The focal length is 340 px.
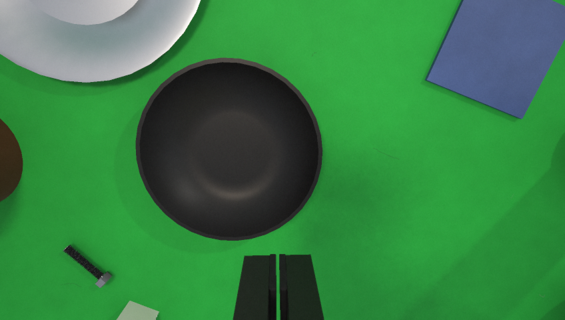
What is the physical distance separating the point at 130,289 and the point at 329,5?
0.29 m

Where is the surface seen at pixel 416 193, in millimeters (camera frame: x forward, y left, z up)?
(286, -114, -28)

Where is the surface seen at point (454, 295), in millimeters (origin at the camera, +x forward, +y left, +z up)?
(308, -158, -124)

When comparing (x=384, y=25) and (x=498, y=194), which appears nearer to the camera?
(x=384, y=25)

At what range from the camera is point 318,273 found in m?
0.30

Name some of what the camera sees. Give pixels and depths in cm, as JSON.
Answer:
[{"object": "bolt", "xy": [88, 266], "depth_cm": 28.7}, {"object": "bowl", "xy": [228, 149], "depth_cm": 27.1}, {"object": "tile", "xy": [500, 51], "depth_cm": 25.7}]

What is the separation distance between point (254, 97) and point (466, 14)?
6.71 inches

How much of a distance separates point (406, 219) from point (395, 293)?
0.07 metres

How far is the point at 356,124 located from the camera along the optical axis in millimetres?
272

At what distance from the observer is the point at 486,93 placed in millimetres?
264

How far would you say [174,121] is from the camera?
258mm

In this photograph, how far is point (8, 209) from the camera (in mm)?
284

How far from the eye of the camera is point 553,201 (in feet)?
0.95

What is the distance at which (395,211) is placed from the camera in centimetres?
28.9

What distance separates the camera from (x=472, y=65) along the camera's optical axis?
259 millimetres

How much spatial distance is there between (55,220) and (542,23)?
0.42m

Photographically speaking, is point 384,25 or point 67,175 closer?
point 384,25
